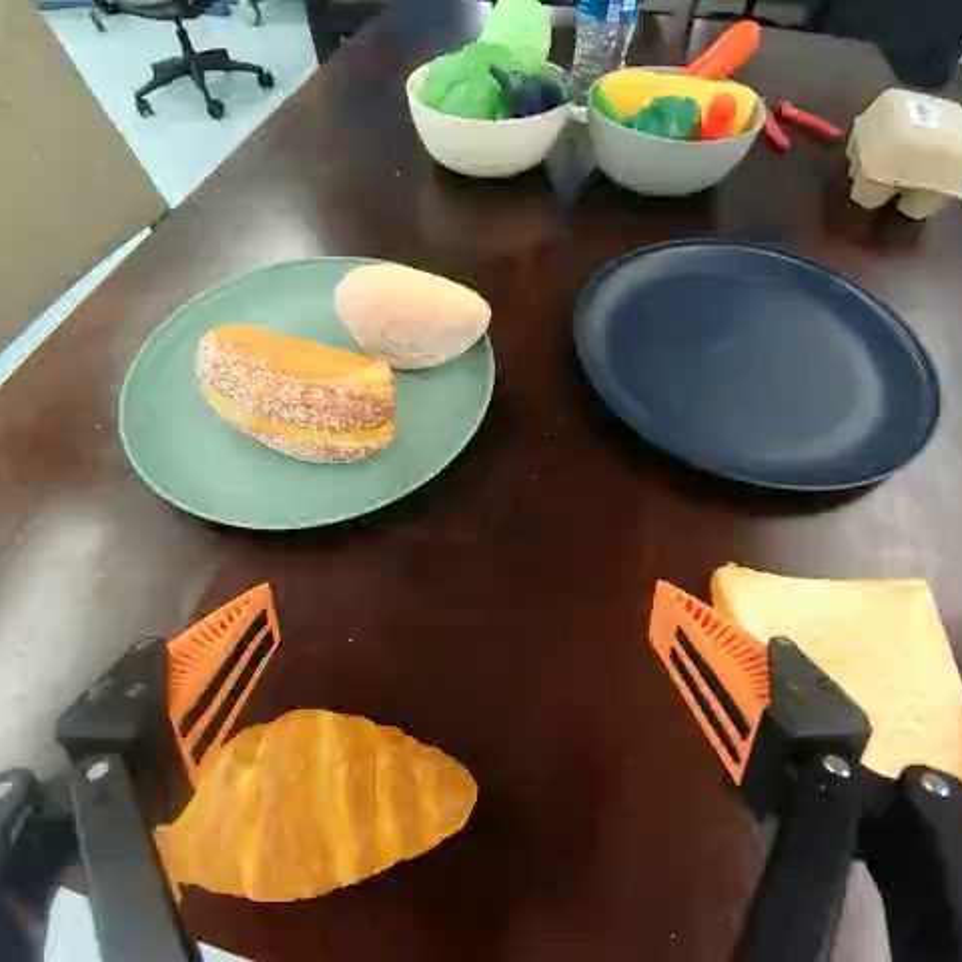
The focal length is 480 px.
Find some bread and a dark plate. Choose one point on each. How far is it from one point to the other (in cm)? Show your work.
Bread: at (856, 652), depth ≈ 23.5 cm
Dark plate: at (756, 371), depth ≈ 35.1 cm
Difference across the image ≈ 17.2 cm
Depth difference = 35.1 - 23.5 = 11.6 cm
Straight-line distance = √(difference across the image² + depth difference²) = √(17.2² + 11.6²) = 20.7 cm
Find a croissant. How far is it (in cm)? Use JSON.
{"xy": [329, 806], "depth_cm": 18.3}
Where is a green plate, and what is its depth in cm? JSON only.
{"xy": [175, 451], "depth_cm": 30.4}
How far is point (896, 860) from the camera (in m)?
0.098
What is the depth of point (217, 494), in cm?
29.1
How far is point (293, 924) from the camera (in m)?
0.194
